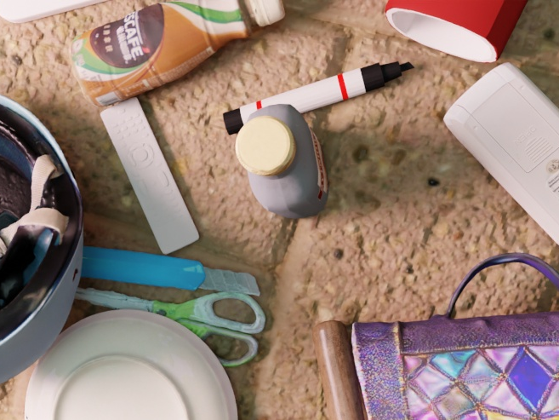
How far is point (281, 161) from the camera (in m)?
0.517
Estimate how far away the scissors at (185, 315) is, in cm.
65.0
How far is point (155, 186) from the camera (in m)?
0.638
